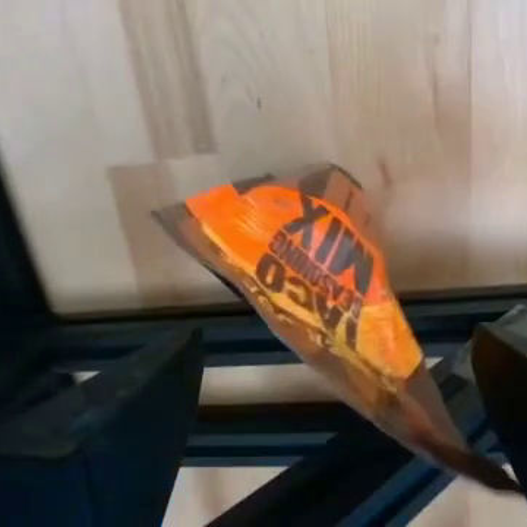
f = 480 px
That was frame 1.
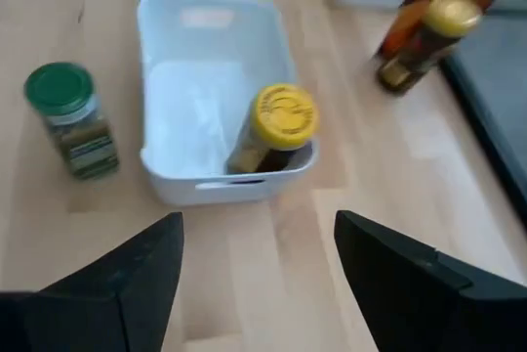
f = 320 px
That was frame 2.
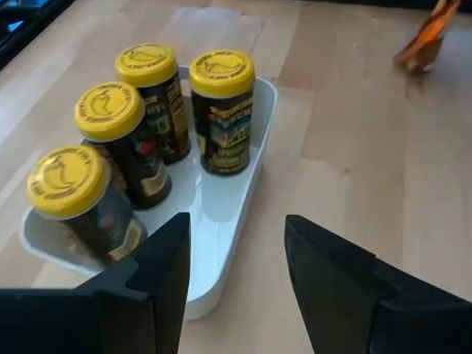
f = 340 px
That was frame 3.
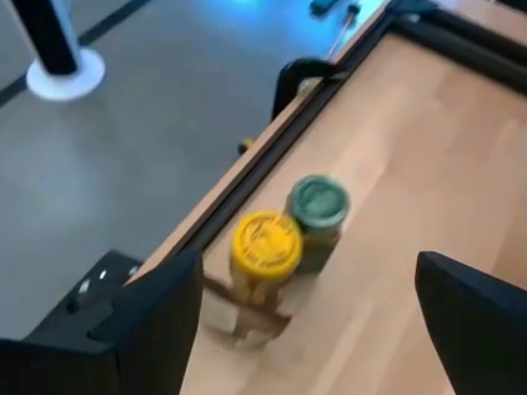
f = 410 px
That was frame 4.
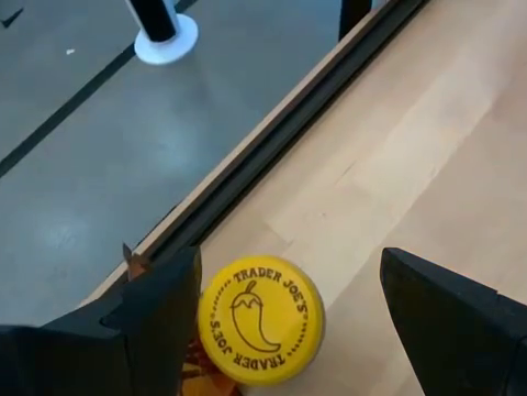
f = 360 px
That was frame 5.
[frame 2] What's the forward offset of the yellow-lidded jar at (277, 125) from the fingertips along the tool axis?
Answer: I'd say 12.4 cm.
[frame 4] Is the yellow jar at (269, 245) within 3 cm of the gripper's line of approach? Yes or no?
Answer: No
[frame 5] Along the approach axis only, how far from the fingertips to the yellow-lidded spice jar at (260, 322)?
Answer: Something like 1.2 cm.
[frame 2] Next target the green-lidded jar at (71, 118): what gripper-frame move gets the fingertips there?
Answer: 11.6 cm to the left, 1.6 cm up and 12.0 cm forward, relative to the hand.
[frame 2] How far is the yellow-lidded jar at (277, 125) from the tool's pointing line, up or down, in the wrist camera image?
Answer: Moving 0.9 cm up aligns it.
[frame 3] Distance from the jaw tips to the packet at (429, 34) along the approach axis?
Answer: Around 28.3 cm forward.
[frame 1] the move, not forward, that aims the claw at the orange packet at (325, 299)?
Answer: I'd say 0.5 cm to the left and 0.6 cm up.
